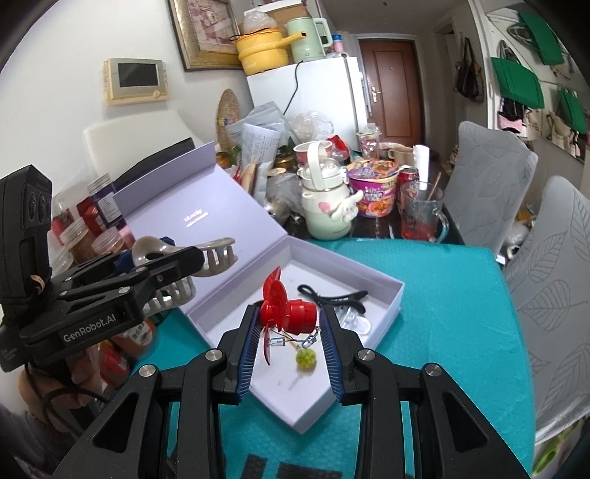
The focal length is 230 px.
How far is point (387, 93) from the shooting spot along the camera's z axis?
274.9 cm

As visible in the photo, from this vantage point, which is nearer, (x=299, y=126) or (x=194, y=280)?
(x=194, y=280)

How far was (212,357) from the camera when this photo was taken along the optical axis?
0.075 meters

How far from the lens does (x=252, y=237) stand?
38.1 centimetres

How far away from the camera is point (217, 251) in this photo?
180mm

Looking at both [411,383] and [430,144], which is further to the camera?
[430,144]

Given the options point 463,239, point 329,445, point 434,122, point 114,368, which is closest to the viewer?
point 329,445

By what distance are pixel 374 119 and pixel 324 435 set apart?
4.024m

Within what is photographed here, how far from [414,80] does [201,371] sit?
4.165 meters

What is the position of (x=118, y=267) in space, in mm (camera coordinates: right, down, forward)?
(-145, 14, 152)

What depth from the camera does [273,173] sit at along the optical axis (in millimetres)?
561

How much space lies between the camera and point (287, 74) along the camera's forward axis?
76.9 cm

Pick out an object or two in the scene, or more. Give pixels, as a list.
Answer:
- white box (383, 306)
- red fan (289, 311)

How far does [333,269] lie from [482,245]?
1.745 ft

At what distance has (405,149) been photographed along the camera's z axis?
0.673 meters

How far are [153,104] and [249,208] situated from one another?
50.5cm

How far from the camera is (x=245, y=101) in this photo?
0.957 meters

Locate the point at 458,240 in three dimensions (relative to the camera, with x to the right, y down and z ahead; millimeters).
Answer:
(360, -24, 389)
